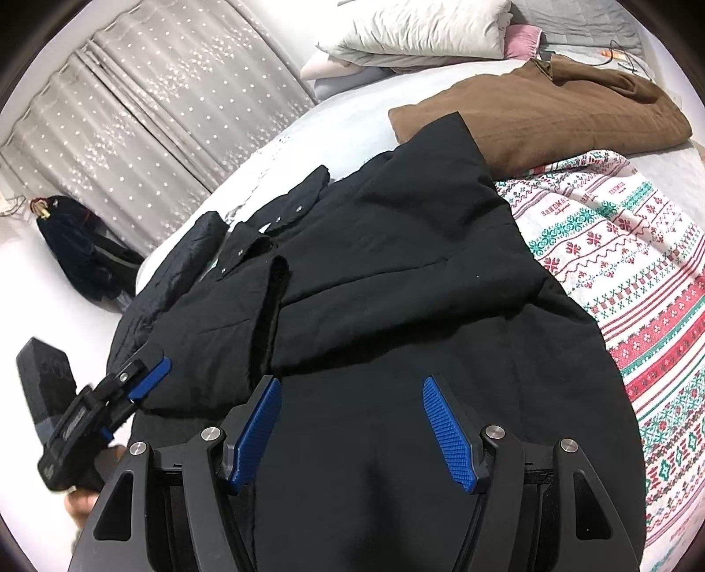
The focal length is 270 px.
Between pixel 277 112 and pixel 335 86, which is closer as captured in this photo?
pixel 335 86

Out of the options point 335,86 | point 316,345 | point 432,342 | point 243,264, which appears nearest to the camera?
point 432,342

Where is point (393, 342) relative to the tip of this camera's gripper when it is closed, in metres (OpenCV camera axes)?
(0.029, -0.009, 0.079)

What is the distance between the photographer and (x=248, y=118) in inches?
68.19

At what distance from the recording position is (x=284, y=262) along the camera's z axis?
0.974ft

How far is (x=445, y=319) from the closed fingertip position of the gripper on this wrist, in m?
0.09

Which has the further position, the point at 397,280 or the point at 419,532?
the point at 397,280

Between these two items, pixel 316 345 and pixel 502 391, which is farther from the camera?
pixel 316 345

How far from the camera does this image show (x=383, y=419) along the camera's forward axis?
0.588 feet

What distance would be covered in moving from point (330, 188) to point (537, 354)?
341mm

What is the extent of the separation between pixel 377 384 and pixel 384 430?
0.04 metres

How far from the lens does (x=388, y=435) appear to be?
0.558ft

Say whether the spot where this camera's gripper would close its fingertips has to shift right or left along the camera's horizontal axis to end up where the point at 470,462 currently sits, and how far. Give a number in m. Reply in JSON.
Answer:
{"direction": "right", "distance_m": 0.033}

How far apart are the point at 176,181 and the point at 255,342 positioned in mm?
2108

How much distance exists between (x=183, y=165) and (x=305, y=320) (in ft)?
7.06

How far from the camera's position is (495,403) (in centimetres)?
14.5

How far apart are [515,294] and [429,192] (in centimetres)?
12.2

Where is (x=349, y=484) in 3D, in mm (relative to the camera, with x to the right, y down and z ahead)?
(-3, 124, 161)

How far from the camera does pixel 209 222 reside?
0.55 metres

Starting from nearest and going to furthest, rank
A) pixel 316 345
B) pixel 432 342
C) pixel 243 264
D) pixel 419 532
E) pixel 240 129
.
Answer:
pixel 419 532, pixel 432 342, pixel 316 345, pixel 243 264, pixel 240 129

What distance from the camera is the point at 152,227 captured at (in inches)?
62.96

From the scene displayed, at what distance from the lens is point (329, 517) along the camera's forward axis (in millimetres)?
150

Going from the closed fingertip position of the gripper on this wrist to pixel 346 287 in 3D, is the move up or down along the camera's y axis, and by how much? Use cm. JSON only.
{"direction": "up", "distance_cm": 5.4}

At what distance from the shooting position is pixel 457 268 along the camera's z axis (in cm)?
19.1

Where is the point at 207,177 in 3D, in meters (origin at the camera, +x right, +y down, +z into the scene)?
(-1.165, -1.023, 1.742)

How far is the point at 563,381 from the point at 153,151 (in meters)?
2.40

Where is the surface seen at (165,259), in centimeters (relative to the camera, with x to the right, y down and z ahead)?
(-47.1, -11.9, 54.8)
